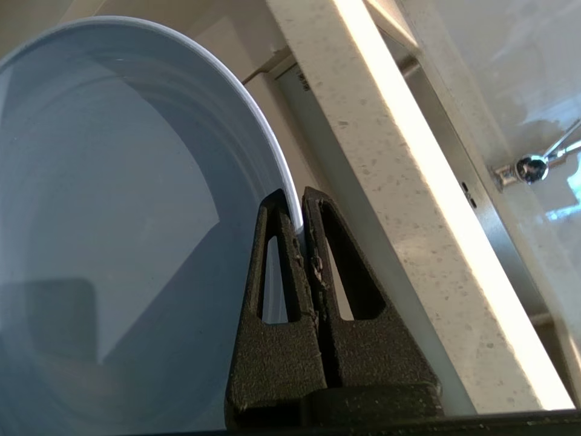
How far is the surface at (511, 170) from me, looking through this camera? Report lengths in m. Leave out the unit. 0.753
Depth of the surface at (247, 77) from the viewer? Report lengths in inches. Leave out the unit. 12.3
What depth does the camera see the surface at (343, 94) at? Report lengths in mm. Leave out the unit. 263
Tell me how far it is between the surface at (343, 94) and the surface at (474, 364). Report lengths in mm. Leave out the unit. 194
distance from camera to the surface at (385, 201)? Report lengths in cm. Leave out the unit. 26.2
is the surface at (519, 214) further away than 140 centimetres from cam Nope
